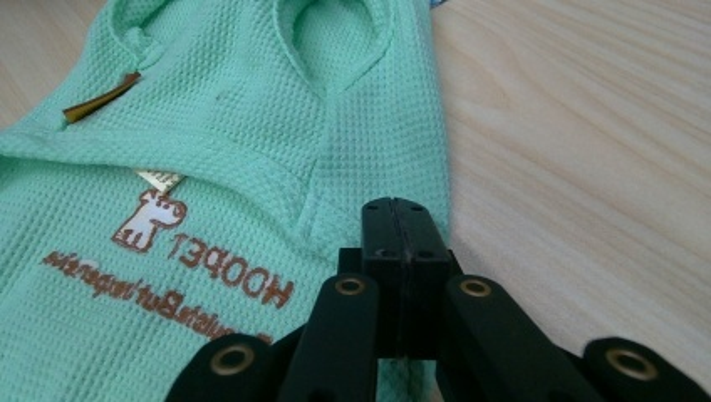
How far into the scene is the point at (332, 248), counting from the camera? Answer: 0.099 meters
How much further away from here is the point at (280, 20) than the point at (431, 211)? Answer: 0.030 meters
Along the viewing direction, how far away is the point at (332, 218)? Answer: 0.102 meters
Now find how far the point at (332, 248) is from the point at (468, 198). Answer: 0.051 meters
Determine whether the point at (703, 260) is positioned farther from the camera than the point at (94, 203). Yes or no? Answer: No
